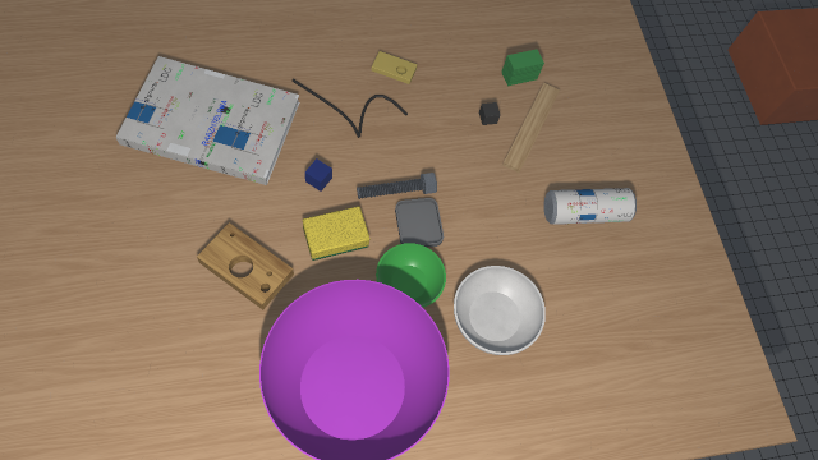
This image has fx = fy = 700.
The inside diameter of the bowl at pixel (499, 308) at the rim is 13 cm.
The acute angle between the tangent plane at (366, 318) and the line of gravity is 31°.
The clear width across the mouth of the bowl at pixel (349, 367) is 23 cm.
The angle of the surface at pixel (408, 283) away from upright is 90°.
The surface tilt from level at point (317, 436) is 57°.
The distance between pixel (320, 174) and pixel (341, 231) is 10 cm.
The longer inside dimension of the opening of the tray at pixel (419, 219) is 7 cm.
